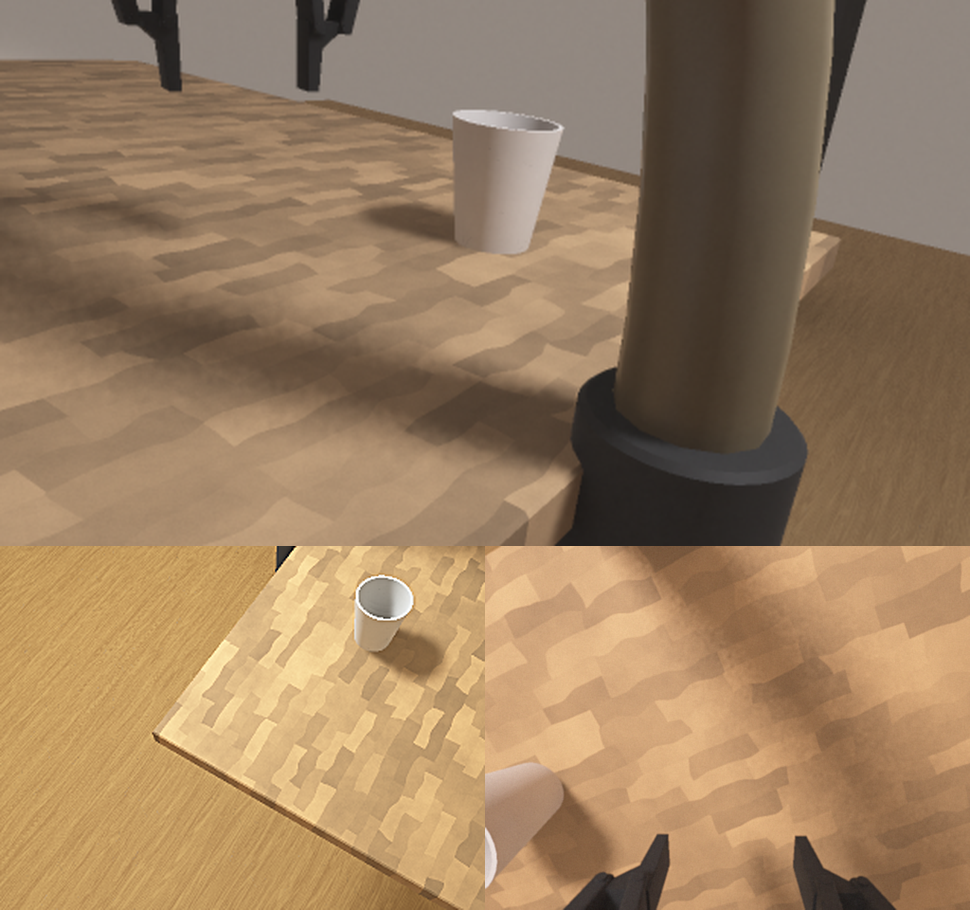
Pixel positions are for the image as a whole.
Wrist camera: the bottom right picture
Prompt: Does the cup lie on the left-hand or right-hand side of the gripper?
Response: left

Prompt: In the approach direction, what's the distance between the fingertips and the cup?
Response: about 1.9 inches

